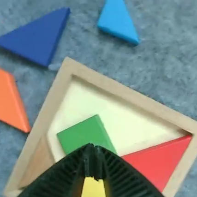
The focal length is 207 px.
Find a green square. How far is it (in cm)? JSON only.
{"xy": [82, 131], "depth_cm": 15.6}
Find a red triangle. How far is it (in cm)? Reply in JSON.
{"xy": [161, 159], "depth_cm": 15.4}
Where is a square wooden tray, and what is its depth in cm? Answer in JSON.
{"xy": [130, 94], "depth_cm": 15.4}
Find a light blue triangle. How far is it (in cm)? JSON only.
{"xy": [117, 20], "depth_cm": 14.9}
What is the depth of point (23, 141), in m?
0.17
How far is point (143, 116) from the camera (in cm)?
15.9
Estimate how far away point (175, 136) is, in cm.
15.8
